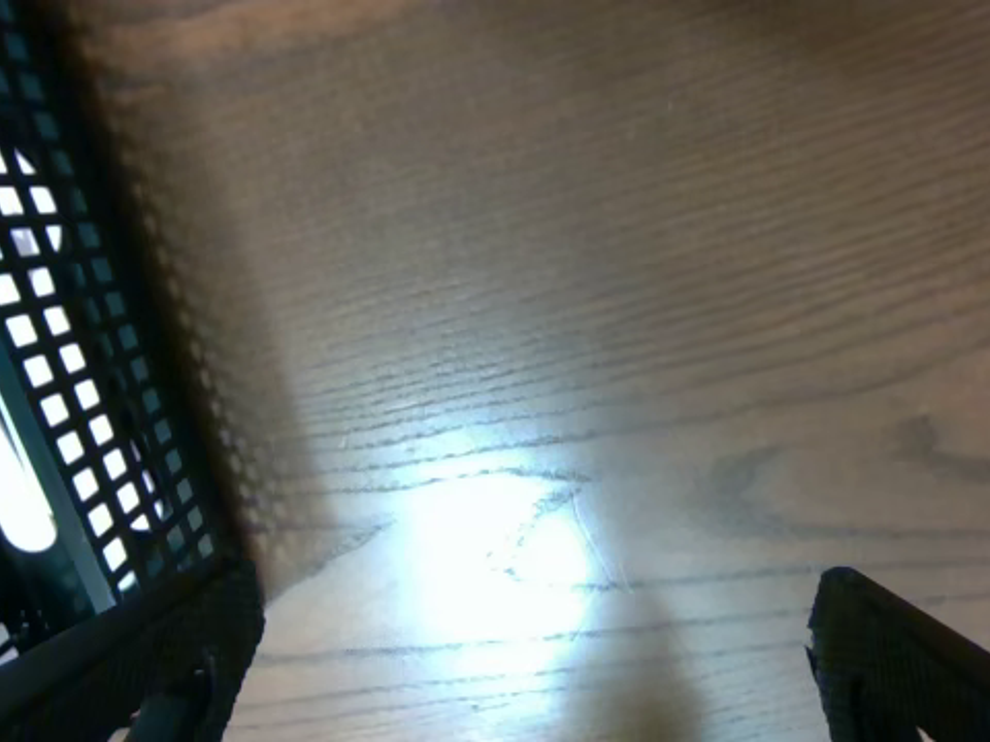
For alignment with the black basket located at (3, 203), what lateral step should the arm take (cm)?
left by 15.2 centimeters

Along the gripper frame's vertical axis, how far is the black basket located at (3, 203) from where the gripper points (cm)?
up by 3.5 centimeters

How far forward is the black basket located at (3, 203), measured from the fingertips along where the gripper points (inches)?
approx. 4.7 inches

